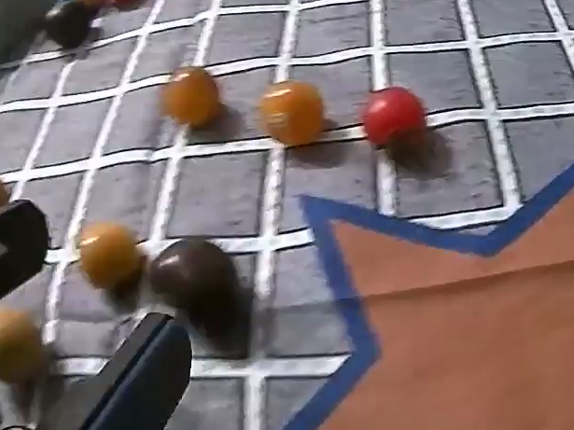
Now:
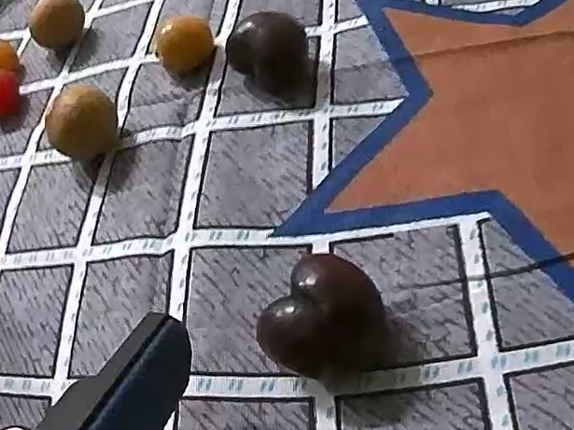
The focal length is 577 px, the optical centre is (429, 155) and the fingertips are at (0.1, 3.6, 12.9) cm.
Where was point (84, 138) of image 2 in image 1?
[12, 367]
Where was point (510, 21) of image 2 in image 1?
[477, 248]
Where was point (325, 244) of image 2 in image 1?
out of view
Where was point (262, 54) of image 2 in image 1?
[187, 300]
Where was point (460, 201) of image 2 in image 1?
out of view
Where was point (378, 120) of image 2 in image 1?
[318, 384]
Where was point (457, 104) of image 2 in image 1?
[408, 371]
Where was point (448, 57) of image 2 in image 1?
[401, 301]
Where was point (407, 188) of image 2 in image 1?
out of view
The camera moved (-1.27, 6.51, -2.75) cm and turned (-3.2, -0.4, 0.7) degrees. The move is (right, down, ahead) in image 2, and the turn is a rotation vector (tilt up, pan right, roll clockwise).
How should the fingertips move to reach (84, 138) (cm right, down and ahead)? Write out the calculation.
Match in image 1: (12, 367)
Lens distortion: too large to triangulate
Depth by eye ≈ 16.4 cm
Right of the camera ≈ -11.3 cm
Down from the camera ≈ -0.6 cm
From the fingertips = (right, down, depth) − fingertips = (-11.3, -0.6, 16.4) − (0.1, 3.6, 12.9) = (-11.4, -4.2, 3.5) cm
If I closed now, would that point be between the fingertips? no
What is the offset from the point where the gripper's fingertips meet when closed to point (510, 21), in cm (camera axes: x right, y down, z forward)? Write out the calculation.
Match in image 1: (477, 248)
Lens distortion: small
With the camera's turn undone = (477, 248) rotated by (3.2, 0.4, -0.7) degrees = (482, 215)
Disparity in y = 215 − 21 = 194 px
Pixels from centre = 215 − 155 = 60 px
Depth = (focal length × move down − pixels from centre × move ahead) ÷ disparity = (577 × 6.51 − 60 × (-2.75)) ÷ 194 = (3756.27 − (-165)) ÷ 194 = 3921.27 ÷ 194 = 20.2 cm
Right of the camera = (x − centre x) × depth ÷ focal length = (510 − 429) × 20.2 ÷ 577 = 2.8 cm
Down from the camera = (y − centre y) × depth ÷ focal length = (21 − 155) × 20.2 ÷ 577 = -4.7 cm
From the fingertips = (right, down, depth) − fingertips = (2.8, -4.7, 20.2) − (0.1, 3.6, 12.9) = (2.7, -8.3, 7.3) cm
If I closed now, would that point be between the fingertips? no
